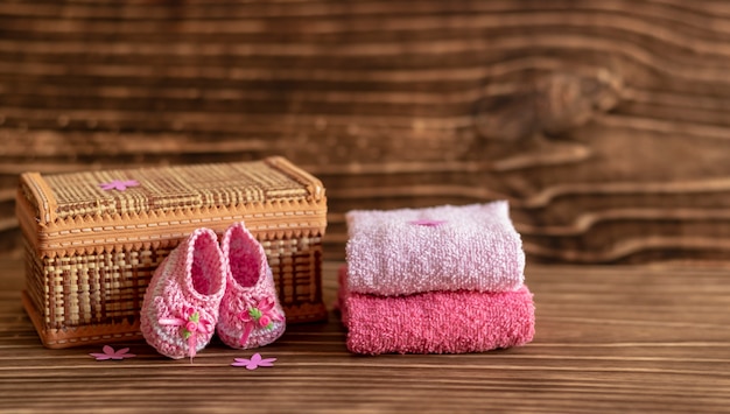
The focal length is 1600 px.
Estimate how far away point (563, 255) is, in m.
1.335
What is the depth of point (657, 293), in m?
1.249
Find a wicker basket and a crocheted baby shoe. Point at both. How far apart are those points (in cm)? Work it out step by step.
Wicker basket: at (145, 227), depth ≈ 108.8 cm
Crocheted baby shoe: at (185, 296), depth ≈ 105.6 cm
Offset across the image ≈ 5.5 cm
Depth offset = 108.8 - 105.6 = 3.2 cm
Distance = sqrt(offset across the image^2 + depth offset^2) = sqrt(5.5^2 + 3.2^2) = 6.4 cm
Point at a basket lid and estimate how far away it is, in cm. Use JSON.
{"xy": [169, 201], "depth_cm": 109.6}
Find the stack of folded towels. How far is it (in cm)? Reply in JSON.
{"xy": [435, 280], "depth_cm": 108.3}
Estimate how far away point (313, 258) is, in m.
1.137
